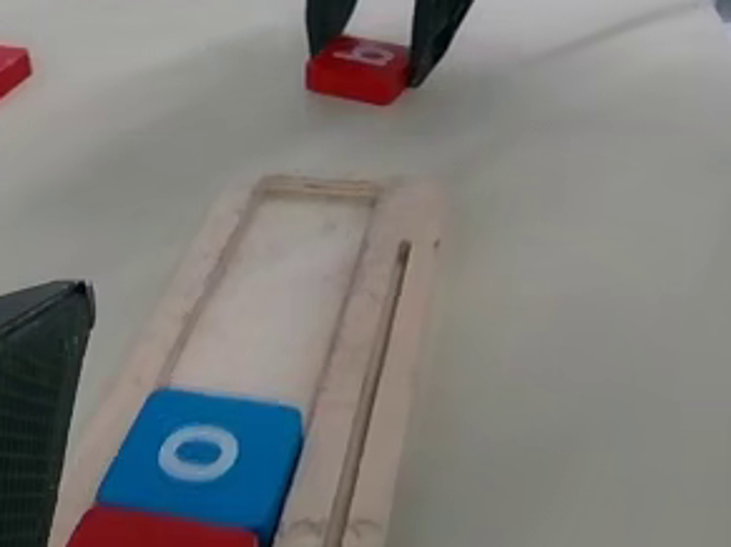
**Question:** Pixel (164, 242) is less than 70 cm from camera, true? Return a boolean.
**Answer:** True

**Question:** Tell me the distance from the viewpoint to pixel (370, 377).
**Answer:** Somewhere near 22.0 cm.

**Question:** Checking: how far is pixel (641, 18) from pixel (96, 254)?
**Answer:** ~27.0 cm

